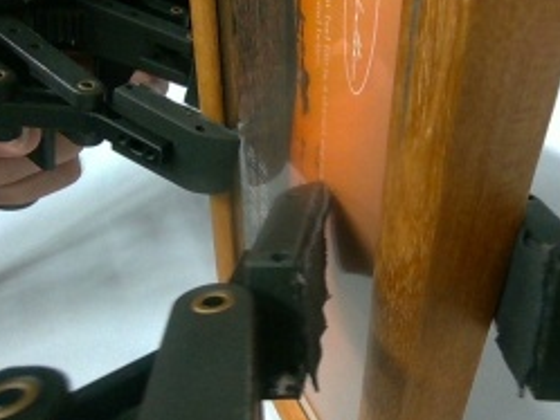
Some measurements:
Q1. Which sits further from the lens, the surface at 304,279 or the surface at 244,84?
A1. The surface at 244,84

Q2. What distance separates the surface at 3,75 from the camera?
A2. 15.5 centimeters

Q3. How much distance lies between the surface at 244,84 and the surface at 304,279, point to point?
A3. 8.4 centimeters

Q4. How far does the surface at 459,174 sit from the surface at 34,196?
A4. 21.9 centimeters

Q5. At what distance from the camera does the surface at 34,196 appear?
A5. 23.8 centimeters

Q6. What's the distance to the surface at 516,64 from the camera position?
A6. 5.9 centimeters

